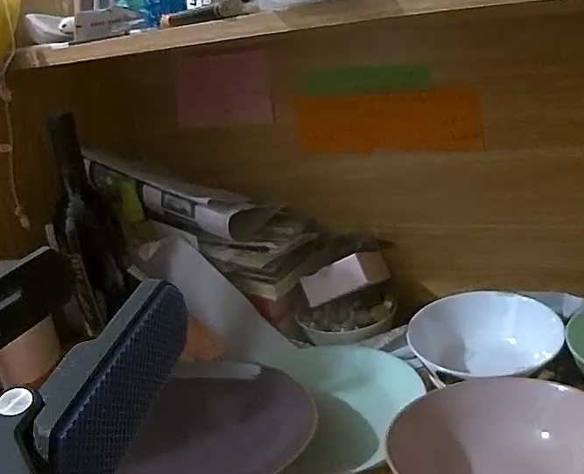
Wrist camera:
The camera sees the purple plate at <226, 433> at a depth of 42.8 cm.
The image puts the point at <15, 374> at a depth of 49.6 cm.
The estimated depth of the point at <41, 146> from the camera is 57.3 cm.
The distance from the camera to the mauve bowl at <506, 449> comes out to 36.1 cm.
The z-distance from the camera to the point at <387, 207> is 57.3 cm.
